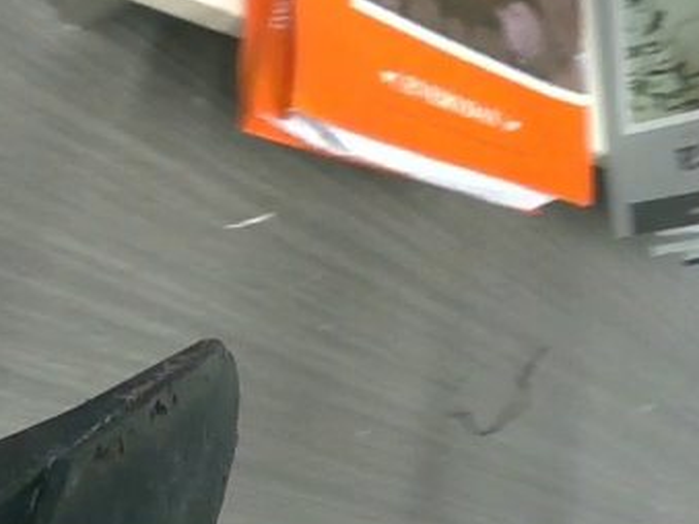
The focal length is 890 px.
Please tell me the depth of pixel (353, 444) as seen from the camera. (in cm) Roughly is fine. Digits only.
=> 43
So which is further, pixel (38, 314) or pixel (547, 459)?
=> pixel (547, 459)
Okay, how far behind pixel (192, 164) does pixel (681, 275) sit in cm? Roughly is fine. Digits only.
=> 28
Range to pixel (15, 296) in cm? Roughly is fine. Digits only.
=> 34
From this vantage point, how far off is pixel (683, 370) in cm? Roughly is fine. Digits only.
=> 65
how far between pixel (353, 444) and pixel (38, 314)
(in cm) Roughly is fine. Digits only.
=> 16
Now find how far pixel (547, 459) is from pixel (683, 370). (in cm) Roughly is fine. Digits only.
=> 19
